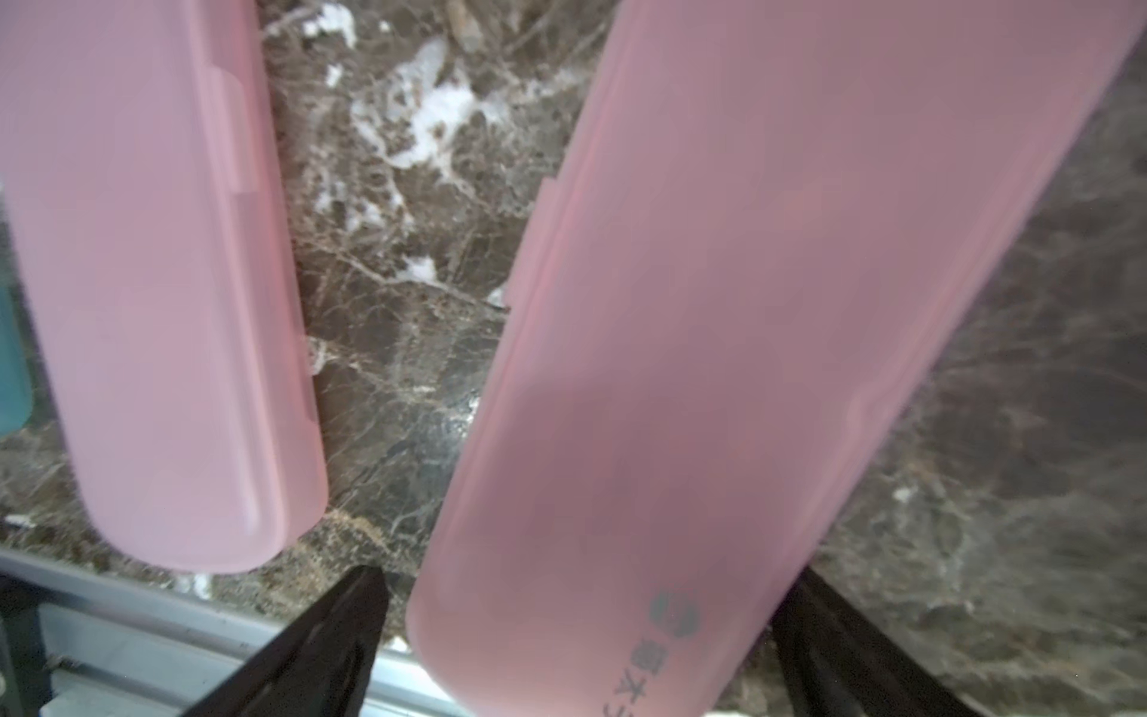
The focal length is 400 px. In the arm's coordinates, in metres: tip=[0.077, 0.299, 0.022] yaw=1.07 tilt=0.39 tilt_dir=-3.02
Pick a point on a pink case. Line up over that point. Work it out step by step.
Pink case: at (141, 165)
Going straight down, the gripper lands at: (584, 549)
Error right in the picture ~ -0.103 m
Error up in the picture ~ 0.093 m
Picture right, in the arm's axes = (cos(yaw), sin(yaw)) = (cos(1.07), sin(1.07)) = (0.480, 0.877)
Picture up, in the arm's axes = (-sin(yaw), cos(yaw)) = (-0.877, 0.480)
Move = error right * picture right + error up * picture up = -0.103 * (0.480, 0.877) + 0.093 * (-0.877, 0.480) = (-0.131, -0.046) m
Goal = tip + move = (0.077, 0.299) + (-0.131, -0.046) = (-0.054, 0.253) m
Distance to move = sqrt((-0.131)**2 + (-0.046)**2) = 0.139 m
Lined up before moving (within 0.02 m)? 0.139 >= 0.02, so no
